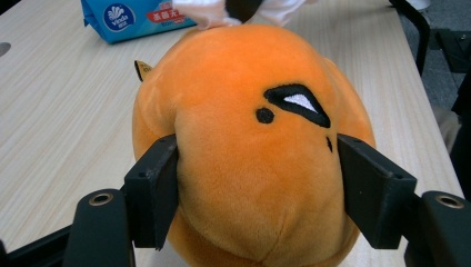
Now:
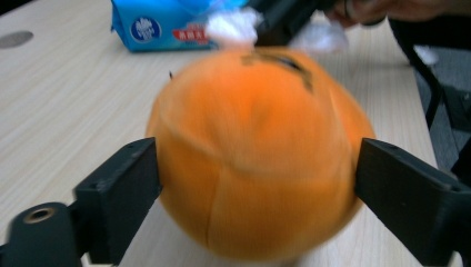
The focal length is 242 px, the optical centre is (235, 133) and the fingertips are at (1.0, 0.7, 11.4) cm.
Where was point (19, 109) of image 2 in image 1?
[11, 118]
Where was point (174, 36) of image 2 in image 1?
[149, 18]
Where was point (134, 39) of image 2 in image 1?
[110, 30]
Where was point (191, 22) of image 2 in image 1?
[163, 1]
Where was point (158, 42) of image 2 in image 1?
[134, 28]
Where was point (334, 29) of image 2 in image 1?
out of view
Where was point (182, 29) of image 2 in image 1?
[156, 10]
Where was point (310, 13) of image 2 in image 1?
out of view
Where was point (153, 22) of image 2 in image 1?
[125, 8]
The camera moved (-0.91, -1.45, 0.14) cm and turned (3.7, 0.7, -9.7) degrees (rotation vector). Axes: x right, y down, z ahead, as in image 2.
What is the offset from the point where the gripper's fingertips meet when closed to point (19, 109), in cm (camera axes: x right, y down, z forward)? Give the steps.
Match in image 1: (11, 118)
Lens distortion: small, but there's too little parallax to triangulate reliably
Estimated depth ≈ 24.3 cm
Right of the camera ≈ -22.0 cm
Down from the camera ≈ -2.4 cm
Offset = (right, down, depth) − fingertips = (-22.0, -2.4, 24.3) − (1.0, 0.7, 11.4) = (-23.0, -3.1, 12.9) cm
Between the fingers? no
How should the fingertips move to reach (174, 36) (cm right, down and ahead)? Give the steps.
Match in image 1: (149, 18)
Lens distortion: small
With the camera's turn undone = (149, 18) rotated by (-3.7, -0.7, 9.7) degrees = (167, 24)
Shift in y = 24 − 36 = -12 px
Pixels from centre = 24 − 133 = -109 px
Depth = (focal length × move down − pixels from centre × move ahead) ÷ shift = (242 × (-1.45) − (-109) × 0.14) ÷ (-12) = (-350.9 − (-15.26)) ÷ (-12) = -335.64 ÷ (-12) = 28.0 cm
Right of the camera = (x − centre x) × depth ÷ focal length = (174 − 235) × 28.0 ÷ 242 = -7.1 cm
Down from the camera = (y − centre y) × depth ÷ focal length = (36 − 133) × 28.0 ÷ 242 = -11.2 cm
Offset = (right, down, depth) − fingertips = (-7.1, -11.2, 28.0) − (1.0, 0.7, 11.4) = (-8.1, -11.9, 16.6) cm
Between the fingers? no
